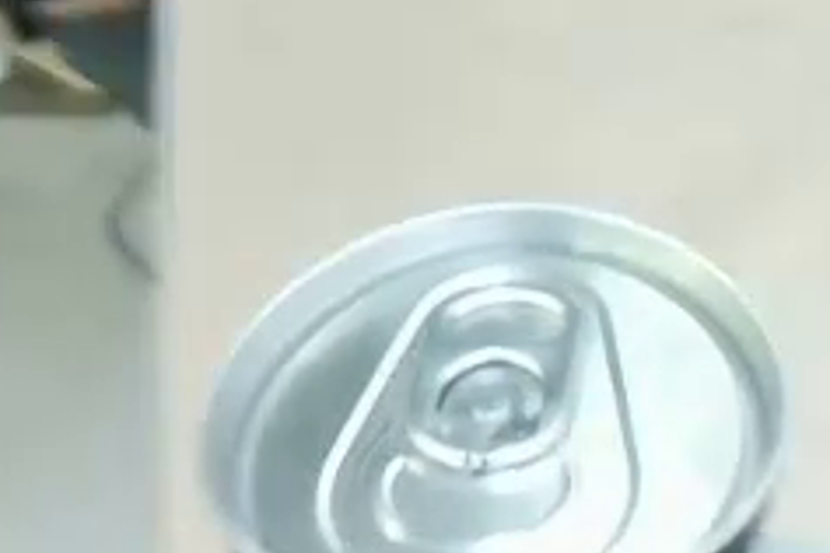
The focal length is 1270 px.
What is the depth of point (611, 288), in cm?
11.9
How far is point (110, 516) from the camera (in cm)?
131.2
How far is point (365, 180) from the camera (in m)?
0.392
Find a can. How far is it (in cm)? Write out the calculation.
Pixel: (495, 456)
Edges: (207, 453), (778, 466)
Apparent size = sqrt((778 - 207)**2 + (466 - 453)**2) = 571 px
Physical size ~ 5.0 cm
Distance = focal length * physical size / apparent size = 1270 * 5.0 / 571 = 11.1 cm
